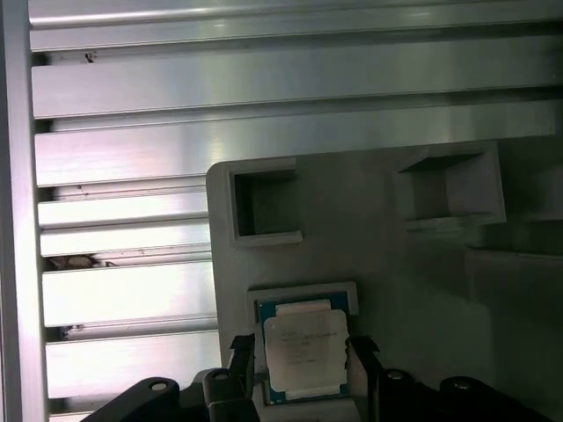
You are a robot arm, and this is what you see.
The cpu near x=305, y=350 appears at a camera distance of 7 inches.
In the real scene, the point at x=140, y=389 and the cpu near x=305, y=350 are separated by 4 inches, point to point.
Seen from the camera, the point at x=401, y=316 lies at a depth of 8 inches.
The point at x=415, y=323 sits 8 inches from the camera.
